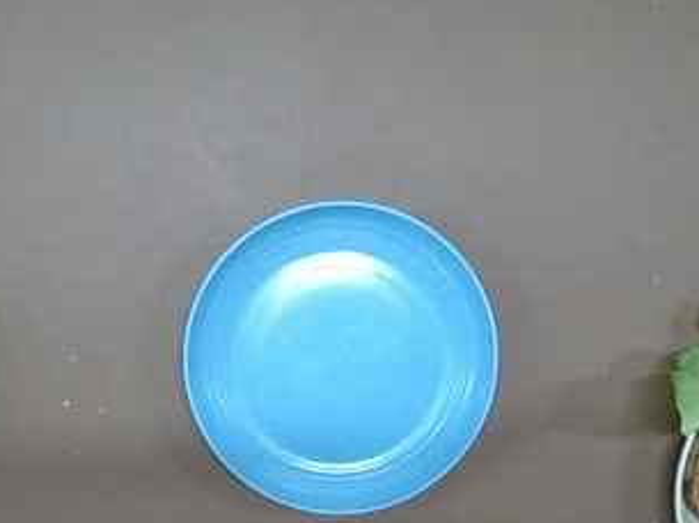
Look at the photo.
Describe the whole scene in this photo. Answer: An empty blue plate rests on a plain, dark brownish-grey surface dotted with a few tiny pale specks. At the right edge, a green leaf and part of a white-rimmed container are partly in view.
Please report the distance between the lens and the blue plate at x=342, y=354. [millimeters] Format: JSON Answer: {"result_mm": 576}
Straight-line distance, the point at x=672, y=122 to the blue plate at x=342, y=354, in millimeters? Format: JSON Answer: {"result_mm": 262}
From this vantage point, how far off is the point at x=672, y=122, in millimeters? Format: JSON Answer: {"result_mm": 610}
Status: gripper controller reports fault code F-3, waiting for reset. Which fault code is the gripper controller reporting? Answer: The gripper controller is reporting fault code F-3.
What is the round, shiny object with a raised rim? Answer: A blue plate
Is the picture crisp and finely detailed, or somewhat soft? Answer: Somewhat soft
